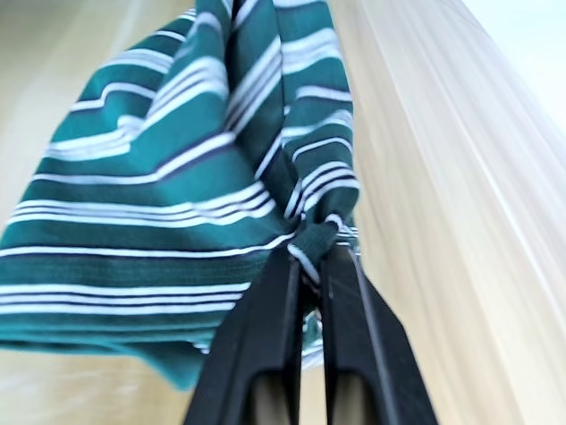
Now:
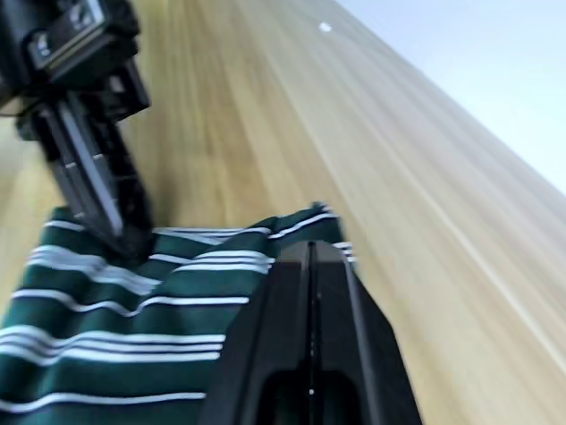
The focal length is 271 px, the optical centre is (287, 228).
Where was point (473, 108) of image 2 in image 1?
[529, 80]
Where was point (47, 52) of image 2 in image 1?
out of view
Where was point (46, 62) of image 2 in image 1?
out of view
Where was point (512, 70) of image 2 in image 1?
out of view
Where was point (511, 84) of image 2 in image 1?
out of view
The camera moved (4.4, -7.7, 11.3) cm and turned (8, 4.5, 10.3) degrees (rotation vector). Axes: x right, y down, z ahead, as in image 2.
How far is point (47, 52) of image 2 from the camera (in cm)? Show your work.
Same point in image 1: out of view, so can't triangulate
Depth by eye: about 11.2 cm
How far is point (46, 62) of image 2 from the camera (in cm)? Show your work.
Same point in image 1: out of view, so can't triangulate
Depth by eye: about 11.3 cm
